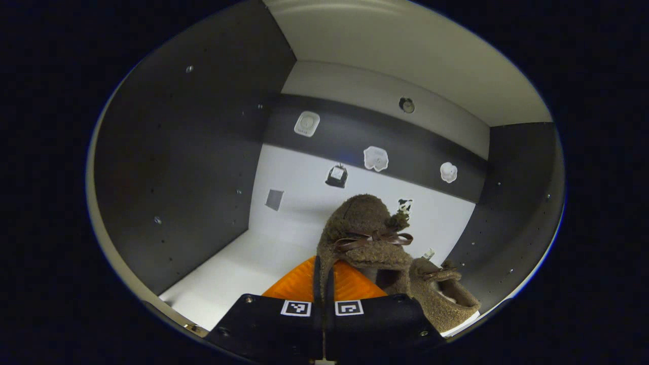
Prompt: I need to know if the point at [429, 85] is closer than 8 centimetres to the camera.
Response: nope

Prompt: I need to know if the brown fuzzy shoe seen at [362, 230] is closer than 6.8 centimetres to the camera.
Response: nope

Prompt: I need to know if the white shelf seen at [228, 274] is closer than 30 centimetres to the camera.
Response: yep

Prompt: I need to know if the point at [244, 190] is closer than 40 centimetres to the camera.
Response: yep

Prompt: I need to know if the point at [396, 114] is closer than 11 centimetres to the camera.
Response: nope

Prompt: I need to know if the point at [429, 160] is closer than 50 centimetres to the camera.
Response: yep

